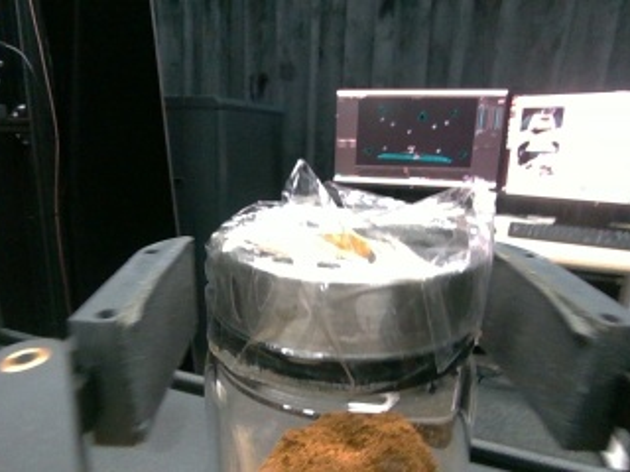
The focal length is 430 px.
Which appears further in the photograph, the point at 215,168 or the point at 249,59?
the point at 249,59

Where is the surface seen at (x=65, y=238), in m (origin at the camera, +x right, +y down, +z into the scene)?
(-0.829, 0.010, 1.386)

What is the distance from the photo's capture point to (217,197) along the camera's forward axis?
1.489 meters

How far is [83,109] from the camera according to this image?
1.264 m

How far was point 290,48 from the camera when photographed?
202.3 centimetres

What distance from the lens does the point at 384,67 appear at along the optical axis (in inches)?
75.47

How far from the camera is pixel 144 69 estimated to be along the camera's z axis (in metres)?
1.180

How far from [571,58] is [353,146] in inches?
35.21

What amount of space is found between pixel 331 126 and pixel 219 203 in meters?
0.794

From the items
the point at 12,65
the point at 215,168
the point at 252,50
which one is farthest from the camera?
the point at 252,50

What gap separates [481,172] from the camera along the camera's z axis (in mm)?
1719

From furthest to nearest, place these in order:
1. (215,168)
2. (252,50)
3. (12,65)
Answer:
1. (252,50)
2. (215,168)
3. (12,65)

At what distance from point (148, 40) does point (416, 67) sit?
1.168 m

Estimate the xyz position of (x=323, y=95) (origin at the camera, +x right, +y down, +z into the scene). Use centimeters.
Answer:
(4.0, -66.5, 202.2)

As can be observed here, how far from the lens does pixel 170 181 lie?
124.4cm

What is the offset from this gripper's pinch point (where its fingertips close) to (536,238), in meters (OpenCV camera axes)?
(0.697, 0.003, 1.272)

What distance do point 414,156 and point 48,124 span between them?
1.314 metres

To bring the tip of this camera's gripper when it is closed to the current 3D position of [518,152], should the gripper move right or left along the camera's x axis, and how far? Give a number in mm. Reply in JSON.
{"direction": "right", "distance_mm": 769}

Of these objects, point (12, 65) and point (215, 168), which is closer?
point (12, 65)

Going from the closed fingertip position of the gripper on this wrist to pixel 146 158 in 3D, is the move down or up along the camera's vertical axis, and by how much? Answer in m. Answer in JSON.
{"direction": "up", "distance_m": 0.238}

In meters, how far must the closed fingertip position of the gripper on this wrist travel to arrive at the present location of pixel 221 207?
1.441

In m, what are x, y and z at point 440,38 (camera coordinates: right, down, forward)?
(0.528, -0.839, 1.830)

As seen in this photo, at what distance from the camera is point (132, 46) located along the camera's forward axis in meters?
1.172

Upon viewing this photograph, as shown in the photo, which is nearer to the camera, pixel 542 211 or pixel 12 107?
pixel 12 107

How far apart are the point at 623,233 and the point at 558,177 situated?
27.8 cm

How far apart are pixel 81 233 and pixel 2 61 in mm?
539

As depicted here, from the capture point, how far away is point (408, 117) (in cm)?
174.5
